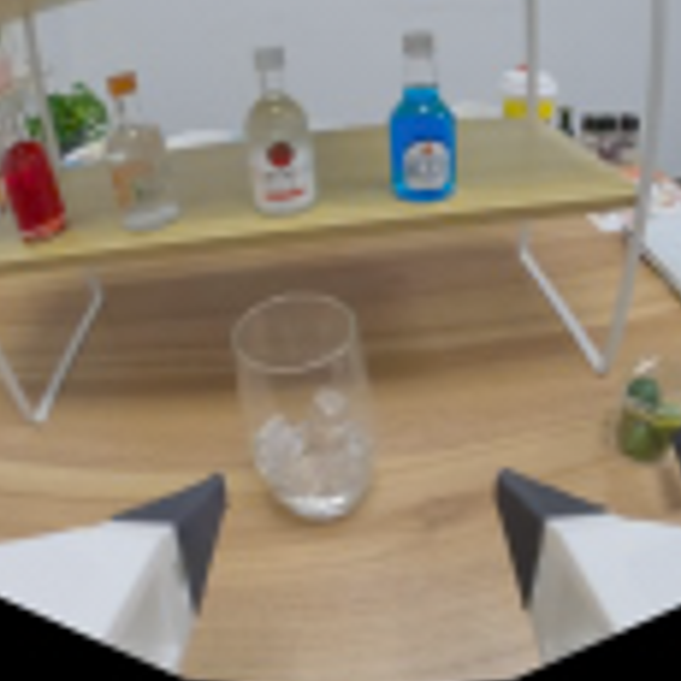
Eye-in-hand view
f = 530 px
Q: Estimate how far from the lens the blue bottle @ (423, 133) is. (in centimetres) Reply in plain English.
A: The distance between the lens and the blue bottle @ (423, 133) is 27.2 cm.
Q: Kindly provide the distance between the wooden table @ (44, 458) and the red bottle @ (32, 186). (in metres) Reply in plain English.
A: Straight-line distance, the wooden table @ (44, 458) to the red bottle @ (32, 186): 0.216 m.
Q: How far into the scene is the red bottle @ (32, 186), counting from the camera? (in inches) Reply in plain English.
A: From where the picture was taken, the red bottle @ (32, 186) is about 11.2 in away.
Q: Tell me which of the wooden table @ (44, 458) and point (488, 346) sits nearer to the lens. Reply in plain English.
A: Between the wooden table @ (44, 458) and point (488, 346), the one closer to the camera is the wooden table @ (44, 458).
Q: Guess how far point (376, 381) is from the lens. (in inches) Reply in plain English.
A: Relative to the camera, point (376, 381) sits at a depth of 16.4 in.
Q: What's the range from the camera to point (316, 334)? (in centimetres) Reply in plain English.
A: From the viewpoint of this photo, point (316, 334) is 29.0 cm away.
